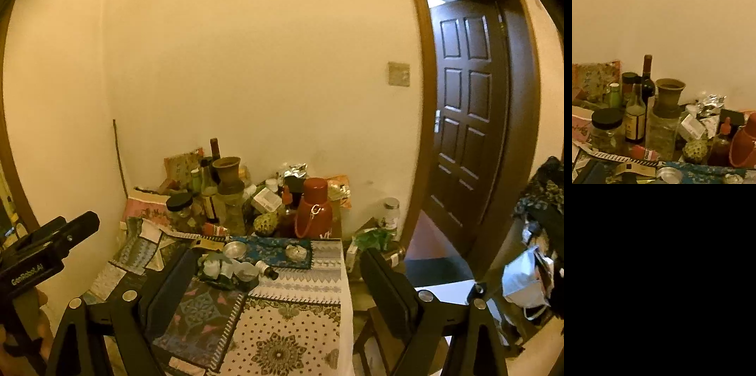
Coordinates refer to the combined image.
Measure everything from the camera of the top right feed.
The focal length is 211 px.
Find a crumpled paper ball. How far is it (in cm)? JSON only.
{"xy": [732, 180], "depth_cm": 53.7}
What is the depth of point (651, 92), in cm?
68.8
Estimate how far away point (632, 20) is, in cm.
72.1
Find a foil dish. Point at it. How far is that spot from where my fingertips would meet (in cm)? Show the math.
Where the fingertips would meet: at (688, 158), depth ≈ 13.1 cm
Foil dish: at (670, 175), depth ≈ 55.4 cm
Ahead = object depth - fingertip depth = 55.4 - 13.1 = 42.3 cm
Right of the fingertips ≈ -5.3 cm
Down from the fingertips ≈ 16.4 cm
Straight-line distance = √(ahead² + right² + down²) = √(42.3² + (-5.3)² + 16.4²) = 45.7 cm
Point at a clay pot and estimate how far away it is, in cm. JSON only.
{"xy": [670, 92], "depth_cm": 55.6}
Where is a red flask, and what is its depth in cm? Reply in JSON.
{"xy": [749, 140], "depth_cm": 55.1}
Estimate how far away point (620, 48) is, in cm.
76.5
